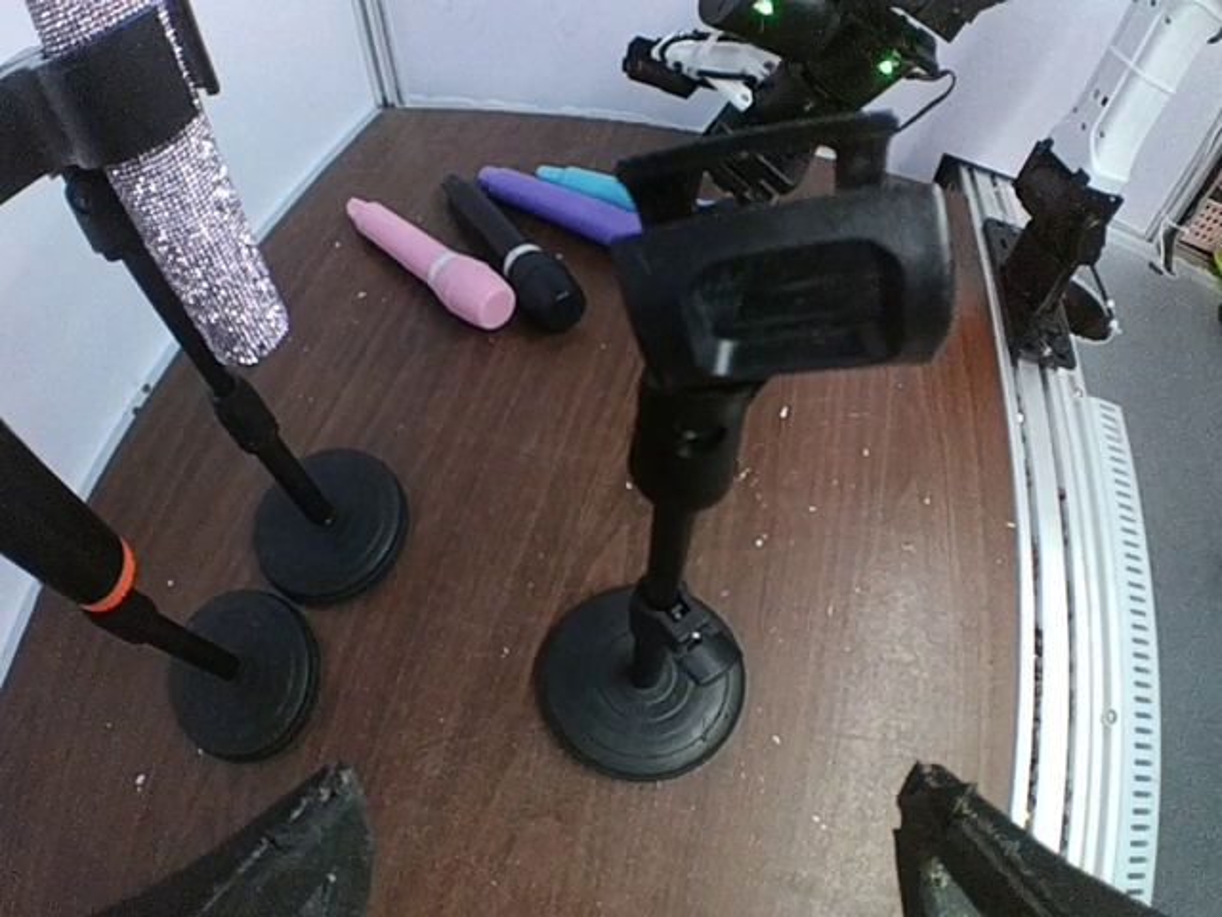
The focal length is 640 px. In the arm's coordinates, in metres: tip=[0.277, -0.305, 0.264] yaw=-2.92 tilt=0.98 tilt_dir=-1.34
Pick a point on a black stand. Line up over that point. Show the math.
Black stand: pixel (642, 679)
Where the gripper would land: (636, 829)
Offset right in the picture ~ 0.002 m
Offset up in the picture ~ 0.077 m
Picture right, in the arm's axes = (cos(yaw), sin(yaw)) = (cos(-2.92), sin(-2.92)) = (-0.976, -0.220)
Picture up, in the arm's axes = (-sin(yaw), cos(yaw)) = (0.220, -0.976)
Move = offset right * picture right + offset up * picture up = 0.002 * (-0.976, -0.220) + 0.077 * (0.220, -0.976) = (0.015, -0.076) m
Goal = tip + move = (0.277, -0.305) + (0.015, -0.076) = (0.292, -0.381) m
Distance to move = sqrt(0.015**2 + (-0.076)**2) = 0.077 m
Already lined up (within 0.02 m)? 0.077 >= 0.02, so no
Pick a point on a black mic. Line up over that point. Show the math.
Black mic: pixel (548, 295)
Where the gripper would land: (636, 829)
Offset right in the picture ~ -0.065 m
Offset up in the picture ~ 0.345 m
Picture right, in the arm's axes = (cos(yaw), sin(yaw)) = (cos(-2.92), sin(-2.92)) = (-0.976, -0.220)
Picture up, in the arm's axes = (-sin(yaw), cos(yaw)) = (0.220, -0.976)
Move = offset right * picture right + offset up * picture up = -0.065 * (-0.976, -0.220) + 0.345 * (0.220, -0.976) = (0.139, -0.322) m
Goal = tip + move = (0.277, -0.305) + (0.139, -0.322) = (0.416, -0.627) m
Distance to move = sqrt(0.139**2 + (-0.322)**2) = 0.351 m
Already lined up (within 0.02 m)? 0.351 >= 0.02, so no
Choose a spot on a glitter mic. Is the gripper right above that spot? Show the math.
Glitter mic: pixel (176, 190)
Where the gripper would land: (636, 829)
Offset right in the picture ~ -0.147 m
Offset up in the picture ~ 0.155 m
Picture right, in the arm's axes = (cos(yaw), sin(yaw)) = (cos(-2.92), sin(-2.92)) = (-0.976, -0.220)
Picture up, in the arm's axes = (-sin(yaw), cos(yaw)) = (0.220, -0.976)
Move = offset right * picture right + offset up * picture up = -0.147 * (-0.976, -0.220) + 0.155 * (0.220, -0.976) = (0.178, -0.119) m
Goal = tip + move = (0.277, -0.305) + (0.178, -0.119) = (0.455, -0.424) m
Distance to move = sqrt(0.178**2 + (-0.119)**2) = 0.214 m
Lined up (within 0.02 m)? 0.214 >= 0.02, so no
